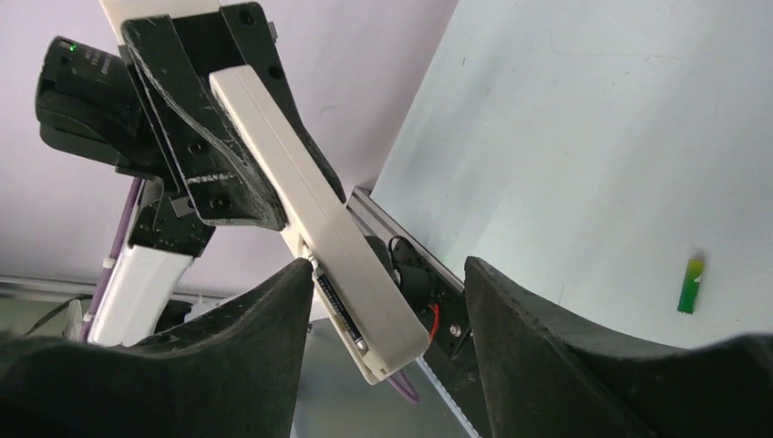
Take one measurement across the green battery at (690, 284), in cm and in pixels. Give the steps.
True span ≈ 4.4 cm
Endpoints: (684, 312), (697, 259)
Span in pixels = √((697 - 684)² + (312 - 259)²) = 55 px
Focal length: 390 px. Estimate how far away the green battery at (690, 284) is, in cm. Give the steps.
Depth = focal length · true span / span in pixels = 390 · 4.4 / 55 = 31.2 cm
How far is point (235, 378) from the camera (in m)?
0.076
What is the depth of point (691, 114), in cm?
34.2
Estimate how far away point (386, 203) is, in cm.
69.5
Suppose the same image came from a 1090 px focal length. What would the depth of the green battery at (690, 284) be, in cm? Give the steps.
Depth = focal length · true span / span in pixels = 1090 · 4.4 / 55 = 87.2 cm
